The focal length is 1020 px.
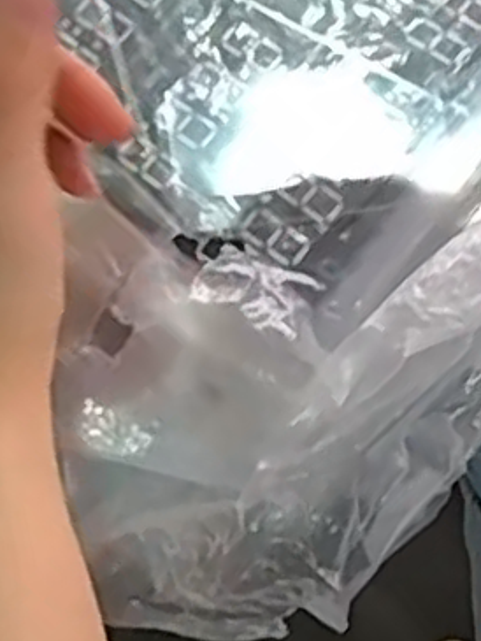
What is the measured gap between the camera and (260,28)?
369mm

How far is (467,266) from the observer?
304 millimetres

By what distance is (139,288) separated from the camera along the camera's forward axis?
326 millimetres

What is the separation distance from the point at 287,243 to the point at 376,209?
0.031 m

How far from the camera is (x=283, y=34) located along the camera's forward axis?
36.6cm

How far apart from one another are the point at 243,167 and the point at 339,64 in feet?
0.171

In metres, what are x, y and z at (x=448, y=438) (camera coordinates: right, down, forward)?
(0.065, 0.036, 0.309)

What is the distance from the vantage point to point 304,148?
1.135 ft

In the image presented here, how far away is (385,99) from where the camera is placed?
1.143 ft

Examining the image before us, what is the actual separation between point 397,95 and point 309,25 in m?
0.045

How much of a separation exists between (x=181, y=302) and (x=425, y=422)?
8.3cm

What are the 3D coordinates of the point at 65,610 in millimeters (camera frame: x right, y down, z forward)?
(-48, 80, 286)

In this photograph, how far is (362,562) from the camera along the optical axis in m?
0.296

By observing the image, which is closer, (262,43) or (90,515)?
(90,515)

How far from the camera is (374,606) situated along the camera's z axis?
1.045 meters

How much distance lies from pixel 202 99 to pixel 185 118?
1.0 cm

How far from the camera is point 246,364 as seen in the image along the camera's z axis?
1.028 ft

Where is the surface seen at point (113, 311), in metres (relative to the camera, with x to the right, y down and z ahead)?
(-0.039, -0.003, 0.328)

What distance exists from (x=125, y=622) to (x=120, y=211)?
0.429ft
